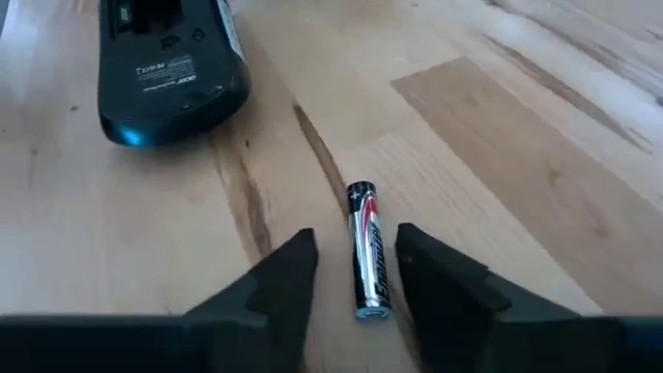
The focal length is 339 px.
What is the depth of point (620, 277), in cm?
9.2
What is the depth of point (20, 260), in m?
0.11
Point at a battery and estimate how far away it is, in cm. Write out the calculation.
Position in the image: (369, 250)
Edges: (362, 181), (374, 315)
Span in the image = √((374 - 362)² + (315 - 181)²) = 135 px
True span ≈ 4.2 cm
Depth = focal length · true span / span in the image = 339 · 4.2 / 135 = 10.5 cm
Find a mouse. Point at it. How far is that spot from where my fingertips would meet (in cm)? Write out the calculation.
Where the fingertips would meet: at (363, 245), depth ≈ 10.9 cm
Mouse: at (164, 62), depth ≈ 13.4 cm
Forward = object depth - fingertip depth = 13.4 - 10.9 = 2.5 cm
Right of the fingertips ≈ -7.7 cm
Down from the fingertips ≈ -6.9 cm
Distance = √(forward² + right² + down²) = √(2.5² + (-7.7)² + (-6.9)²) = 10.6 cm
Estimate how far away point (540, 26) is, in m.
0.16
